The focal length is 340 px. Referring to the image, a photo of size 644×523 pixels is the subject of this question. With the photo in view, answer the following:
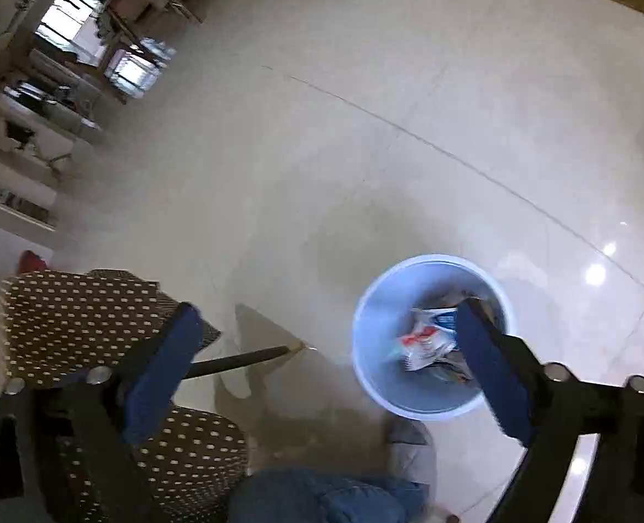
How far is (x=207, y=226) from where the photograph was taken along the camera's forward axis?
4.793ft

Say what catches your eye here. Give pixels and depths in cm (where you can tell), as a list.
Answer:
- red-and-white wrapper [423, 342]
- bin [392, 301]: 73.5 cm
- cloth [79, 312]

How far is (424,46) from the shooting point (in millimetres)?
1062

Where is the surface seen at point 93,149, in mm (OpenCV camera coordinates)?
(-2525, -1134, 2957)

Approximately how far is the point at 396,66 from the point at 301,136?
47.1 cm

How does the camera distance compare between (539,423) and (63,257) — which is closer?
(539,423)

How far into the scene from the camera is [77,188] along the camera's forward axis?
2.928 meters

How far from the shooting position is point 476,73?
3.055 ft

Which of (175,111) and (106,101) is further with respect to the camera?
(106,101)

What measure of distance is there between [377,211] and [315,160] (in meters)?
0.342

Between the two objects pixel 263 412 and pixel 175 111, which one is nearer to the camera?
pixel 263 412

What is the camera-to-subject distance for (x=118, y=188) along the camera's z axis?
2.201 metres

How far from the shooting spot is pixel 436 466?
76.6 centimetres

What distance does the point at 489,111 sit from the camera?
88.9 cm

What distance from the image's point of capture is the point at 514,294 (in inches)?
30.32

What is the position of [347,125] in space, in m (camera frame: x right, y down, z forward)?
(0.094, -0.495, 1.170)

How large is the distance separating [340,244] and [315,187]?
0.245 meters

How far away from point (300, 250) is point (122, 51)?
327.8 centimetres
